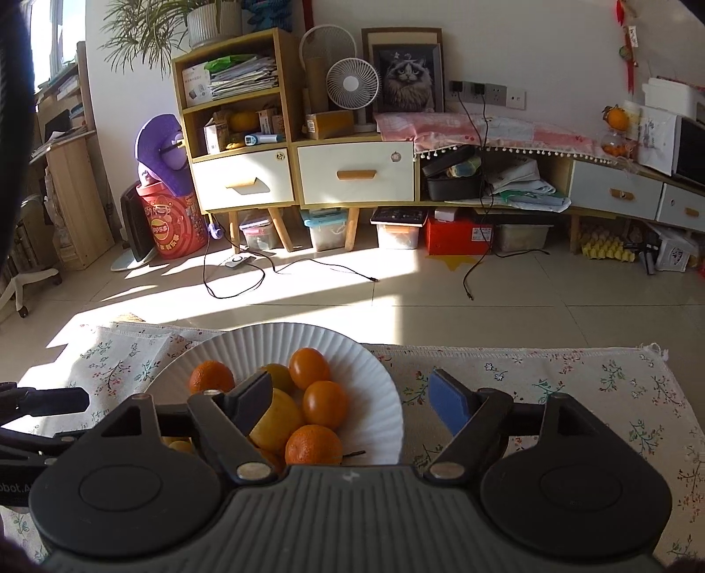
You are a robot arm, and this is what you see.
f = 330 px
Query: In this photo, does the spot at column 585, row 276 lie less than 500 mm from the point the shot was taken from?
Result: No
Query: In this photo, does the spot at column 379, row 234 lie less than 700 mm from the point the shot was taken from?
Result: No
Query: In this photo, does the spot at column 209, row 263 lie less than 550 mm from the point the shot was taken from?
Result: No
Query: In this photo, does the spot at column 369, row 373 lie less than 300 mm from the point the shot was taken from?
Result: Yes
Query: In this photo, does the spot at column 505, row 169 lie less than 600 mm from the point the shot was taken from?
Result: No
